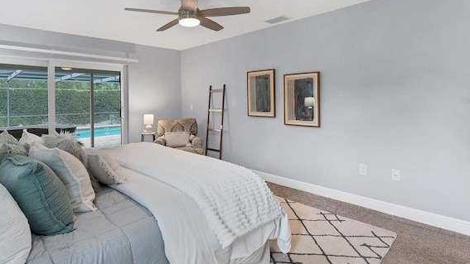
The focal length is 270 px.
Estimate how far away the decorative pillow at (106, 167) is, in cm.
191.2
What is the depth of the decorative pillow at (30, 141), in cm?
199.1
